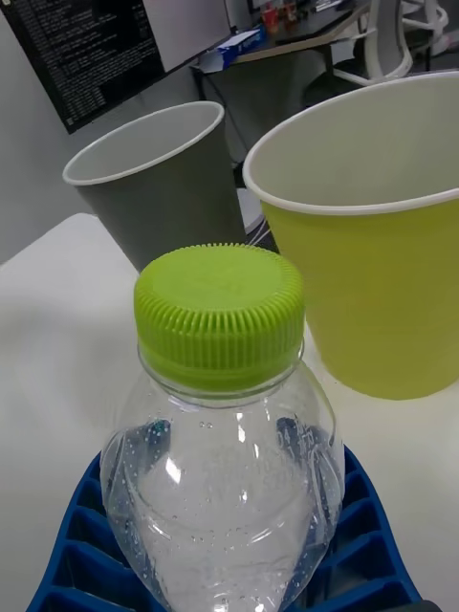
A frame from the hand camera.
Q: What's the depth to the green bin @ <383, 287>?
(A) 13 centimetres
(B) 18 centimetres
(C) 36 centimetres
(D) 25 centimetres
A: (D)
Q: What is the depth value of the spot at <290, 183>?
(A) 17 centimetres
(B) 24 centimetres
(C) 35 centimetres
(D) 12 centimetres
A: (C)
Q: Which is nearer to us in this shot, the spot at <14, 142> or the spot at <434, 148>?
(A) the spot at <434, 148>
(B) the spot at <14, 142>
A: (A)
